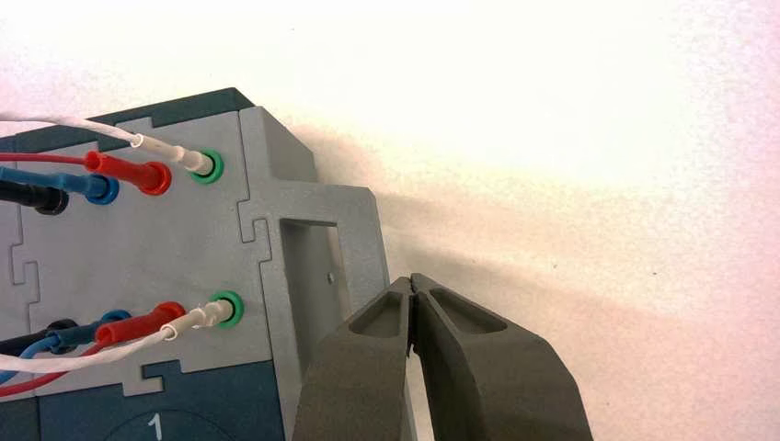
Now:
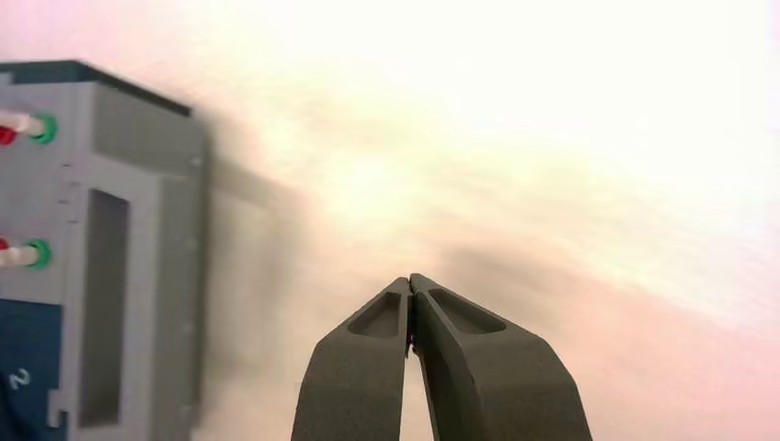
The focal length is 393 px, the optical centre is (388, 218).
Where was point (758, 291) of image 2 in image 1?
[497, 226]
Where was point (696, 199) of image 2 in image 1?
[438, 160]
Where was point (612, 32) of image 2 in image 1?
[349, 37]
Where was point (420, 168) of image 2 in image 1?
hidden
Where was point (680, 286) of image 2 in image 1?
[440, 234]
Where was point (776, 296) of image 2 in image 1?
[511, 227]
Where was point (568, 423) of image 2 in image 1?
on the gripper
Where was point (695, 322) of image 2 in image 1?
[458, 262]
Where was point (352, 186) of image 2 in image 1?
hidden
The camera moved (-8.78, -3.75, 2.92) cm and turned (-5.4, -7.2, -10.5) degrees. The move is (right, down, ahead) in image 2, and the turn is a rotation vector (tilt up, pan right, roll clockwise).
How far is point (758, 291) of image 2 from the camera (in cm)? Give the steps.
In image 1: (497, 226)
Lens distortion: small
With the camera's turn undone = (497, 226) rotated by (5.4, 7.2, 10.5) degrees = (552, 214)
Disparity in x = 552 - 758 = -206 px
Pixels from centre = 552 - 388 = 164 px
Depth = (focal length * move right - pixels from centre * move ahead) / disparity = (393 * (-8.78) - 164 * 2.92) / (-206) = (-3450.54 - 478.88) / (-206) = -3929.42 / (-206) = 19.1 cm
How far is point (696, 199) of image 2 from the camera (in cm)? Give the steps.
In image 1: (438, 160)
Lens distortion: small
With the camera's turn undone = (438, 160) rotated by (5.4, 7.2, 10.5) degrees = (504, 135)
Disparity in x = 504 - 696 = -192 px
Pixels from centre = 504 - 388 = 116 px
Depth = (focal length * move right - pixels from centre * move ahead) / disparity = (393 * (-8.78) - 116 * 2.92) / (-192) = (-3450.54 - 338.72) / (-192) = -3789.26 / (-192) = 19.7 cm
